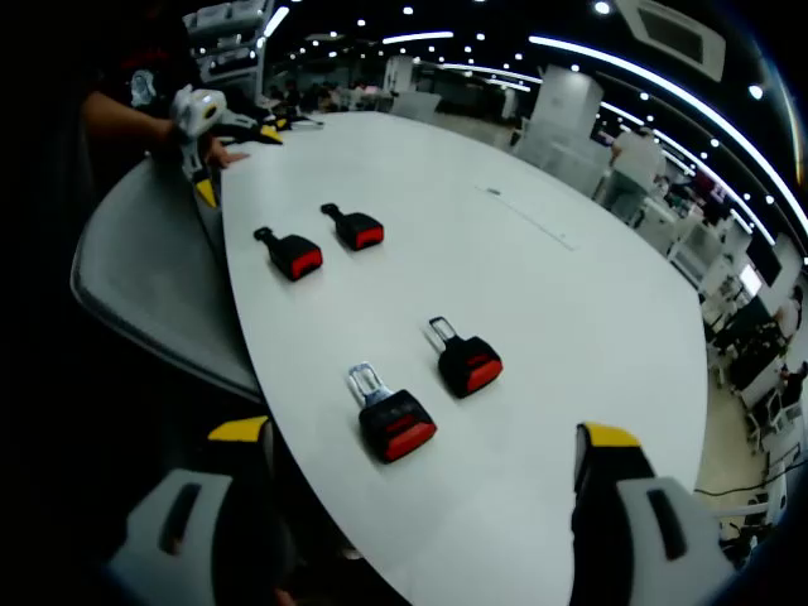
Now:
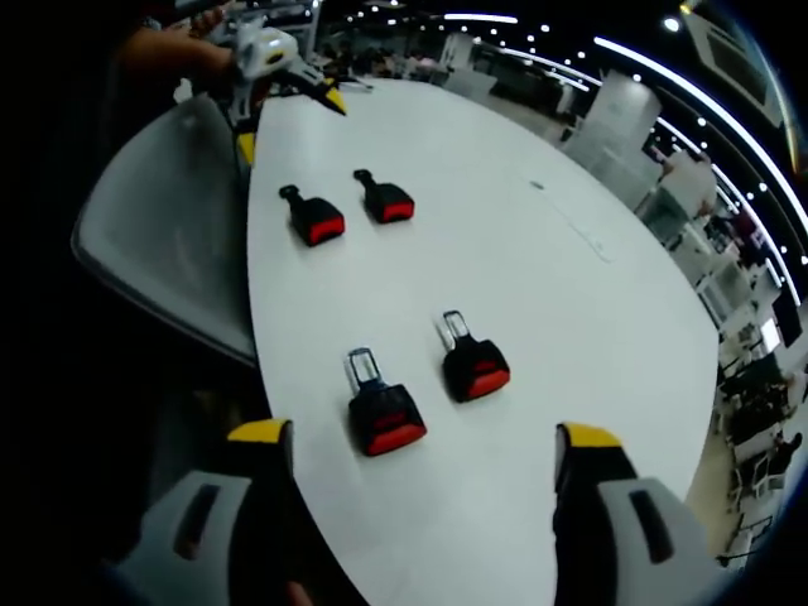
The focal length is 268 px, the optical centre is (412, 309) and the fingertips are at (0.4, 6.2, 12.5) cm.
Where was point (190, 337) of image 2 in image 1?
[196, 376]
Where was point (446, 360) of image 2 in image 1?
[440, 361]
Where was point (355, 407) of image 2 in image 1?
[364, 418]
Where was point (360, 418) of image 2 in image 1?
[371, 427]
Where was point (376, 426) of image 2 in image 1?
[388, 431]
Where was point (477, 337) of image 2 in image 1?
[464, 336]
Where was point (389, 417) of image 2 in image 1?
[399, 421]
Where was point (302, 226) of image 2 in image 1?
[282, 263]
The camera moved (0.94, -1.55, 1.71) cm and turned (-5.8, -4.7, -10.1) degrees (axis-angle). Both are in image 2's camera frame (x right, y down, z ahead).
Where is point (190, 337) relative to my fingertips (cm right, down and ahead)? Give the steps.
Match in image 1: (196, 376)
Lens distortion: large, but it mostly cancels out here
Corrected for the turn = (196, 376) rotated by (5.8, 4.7, 10.1) degrees = (227, 311)
Shift in x = 227 - 190 = 37 px
Pixels from centre = 227 - 412 = -185 px
Depth = (focal length × move right - pixels from centre × move ahead) / shift = (268 × 0.94 - (-185) × 1.71) / 37 = (251.92 - (-316.35)) / 37 = 568.27 / 37 = 15.4 cm
Right of the camera ≈ -17.4 cm
Down from the camera ≈ 2.2 cm
Offset = (right, down, depth) - fingertips = (-17.4, 2.2, 15.4) - (0.4, 6.2, 12.5) = (-17.8, -4.0, 2.9) cm
Between the fingers? no
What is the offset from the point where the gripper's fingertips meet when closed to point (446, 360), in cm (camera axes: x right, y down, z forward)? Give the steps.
Match in image 1: (440, 361)
Lens distortion: small
Corrected for the turn = (440, 361) rotated by (5.8, 4.7, 10.1) degrees = (455, 340)
Shift in y = 340 - 360 = -20 px
Pixels from centre = 340 - 309 = 31 px
Depth = (focal length × move down - pixels from centre × move ahead) / shift = (268 × (-1.55) - 31 × 1.71) / (-20) = (-415.4 - 53.01) / (-20) = -468.41 / (-20) = 23.4 cm
Right of the camera = (x - centre x) × depth / focal length = (446 - 412) × 23.4 / 268 = 3.0 cm
Down from the camera = (y - centre y) × depth / focal length = (360 - 309) × 23.4 / 268 = 4.5 cm
Offset = (right, down, depth) - fingertips = (3.0, 4.5, 23.4) - (0.4, 6.2, 12.5) = (2.6, -1.7, 10.9) cm
Between the fingers? no
